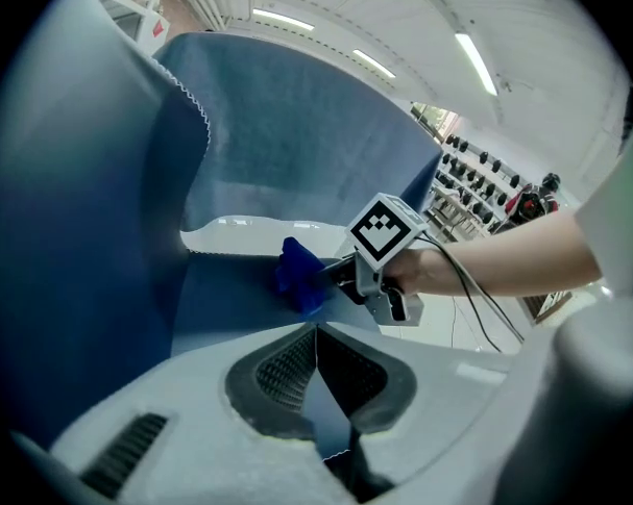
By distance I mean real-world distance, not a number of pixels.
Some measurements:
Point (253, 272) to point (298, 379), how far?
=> 0.248 m.
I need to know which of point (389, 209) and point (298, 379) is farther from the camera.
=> Point (389, 209).
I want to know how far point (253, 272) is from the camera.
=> 0.301 m.
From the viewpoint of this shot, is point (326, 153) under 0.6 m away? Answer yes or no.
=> Yes.
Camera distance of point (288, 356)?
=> 0.077 m.
